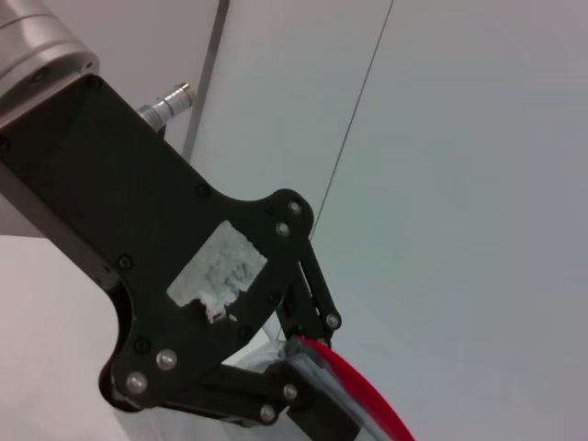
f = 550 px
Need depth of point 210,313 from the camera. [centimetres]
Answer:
14.1 cm
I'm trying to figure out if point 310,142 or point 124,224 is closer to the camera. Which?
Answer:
point 124,224
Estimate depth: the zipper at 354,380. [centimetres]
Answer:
15.0 cm
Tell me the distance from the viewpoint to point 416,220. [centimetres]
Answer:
46.2 cm
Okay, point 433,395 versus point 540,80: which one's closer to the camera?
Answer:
point 540,80
